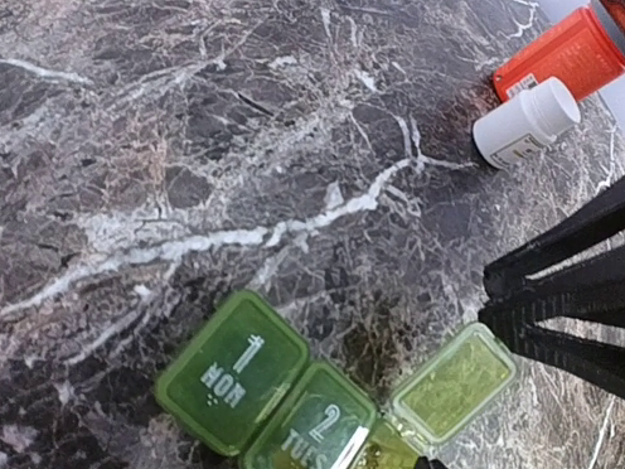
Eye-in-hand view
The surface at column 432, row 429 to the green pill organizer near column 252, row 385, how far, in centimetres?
6.5
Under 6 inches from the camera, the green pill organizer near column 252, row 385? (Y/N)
Y.
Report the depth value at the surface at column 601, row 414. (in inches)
8.8
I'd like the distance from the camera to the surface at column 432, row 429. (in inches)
5.1
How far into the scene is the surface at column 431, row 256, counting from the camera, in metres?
0.188
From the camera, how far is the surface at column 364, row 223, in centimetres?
17.6
